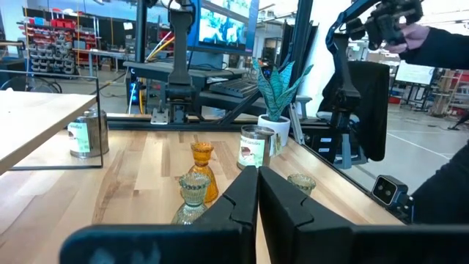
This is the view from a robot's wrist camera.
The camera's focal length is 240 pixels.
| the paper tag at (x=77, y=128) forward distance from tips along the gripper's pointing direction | 313 millimeters |
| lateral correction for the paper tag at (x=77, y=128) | Left |
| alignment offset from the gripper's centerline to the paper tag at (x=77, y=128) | Left by 304 millimeters, then down by 83 millimeters |
